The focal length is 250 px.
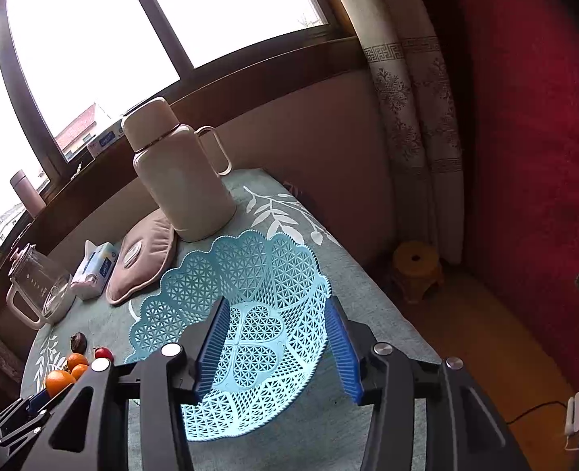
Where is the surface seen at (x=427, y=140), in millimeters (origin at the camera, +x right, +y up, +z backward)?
(440, 299, -658)

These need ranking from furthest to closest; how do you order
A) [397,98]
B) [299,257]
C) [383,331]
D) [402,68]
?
[397,98] > [402,68] > [299,257] > [383,331]

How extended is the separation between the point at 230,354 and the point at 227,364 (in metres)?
0.011

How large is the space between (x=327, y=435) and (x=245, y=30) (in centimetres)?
90.9

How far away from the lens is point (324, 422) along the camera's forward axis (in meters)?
0.145

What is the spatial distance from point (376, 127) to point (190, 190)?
675 mm

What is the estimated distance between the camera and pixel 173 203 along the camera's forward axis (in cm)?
37.3

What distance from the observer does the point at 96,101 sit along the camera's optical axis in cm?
50.9

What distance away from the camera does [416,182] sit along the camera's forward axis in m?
0.762

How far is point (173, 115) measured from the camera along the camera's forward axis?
12.98 inches

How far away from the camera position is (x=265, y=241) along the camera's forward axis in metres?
0.261

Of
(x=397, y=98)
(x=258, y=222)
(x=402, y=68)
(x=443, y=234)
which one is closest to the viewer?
(x=258, y=222)

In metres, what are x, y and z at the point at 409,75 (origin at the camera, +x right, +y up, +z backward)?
(0.353, 0.459, -0.542)

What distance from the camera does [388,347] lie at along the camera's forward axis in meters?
0.075

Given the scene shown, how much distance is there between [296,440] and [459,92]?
2.977ft

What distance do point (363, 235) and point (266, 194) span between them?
63.4cm

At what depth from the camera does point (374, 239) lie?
3.313 ft

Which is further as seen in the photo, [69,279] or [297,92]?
[297,92]

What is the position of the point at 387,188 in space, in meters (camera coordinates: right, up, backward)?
(0.384, 0.185, -0.905)

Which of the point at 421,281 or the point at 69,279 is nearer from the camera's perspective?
the point at 69,279

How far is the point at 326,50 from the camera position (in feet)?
1.886

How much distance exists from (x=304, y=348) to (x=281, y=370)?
31 mm

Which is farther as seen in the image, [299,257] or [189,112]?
[189,112]
